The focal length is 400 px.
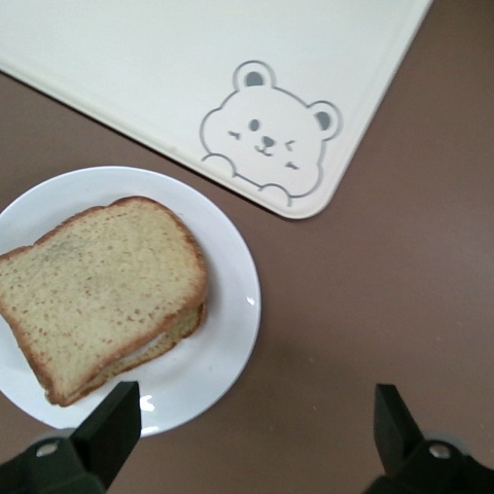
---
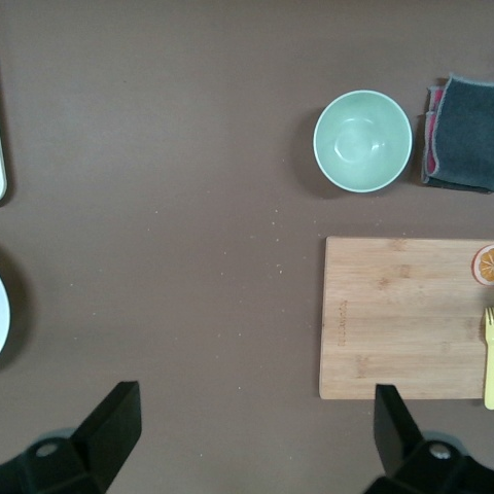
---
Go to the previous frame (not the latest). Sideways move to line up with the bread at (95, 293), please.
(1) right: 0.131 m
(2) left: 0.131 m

2

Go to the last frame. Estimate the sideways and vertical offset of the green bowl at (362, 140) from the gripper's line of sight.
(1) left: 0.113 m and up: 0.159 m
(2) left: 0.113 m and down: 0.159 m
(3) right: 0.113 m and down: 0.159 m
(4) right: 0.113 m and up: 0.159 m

4

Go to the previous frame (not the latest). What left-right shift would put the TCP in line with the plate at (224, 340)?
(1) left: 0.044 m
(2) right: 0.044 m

1

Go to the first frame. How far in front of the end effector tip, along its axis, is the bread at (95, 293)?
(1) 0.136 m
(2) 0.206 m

1

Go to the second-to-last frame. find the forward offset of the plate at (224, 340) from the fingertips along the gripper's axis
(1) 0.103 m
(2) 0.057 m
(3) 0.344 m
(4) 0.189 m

4

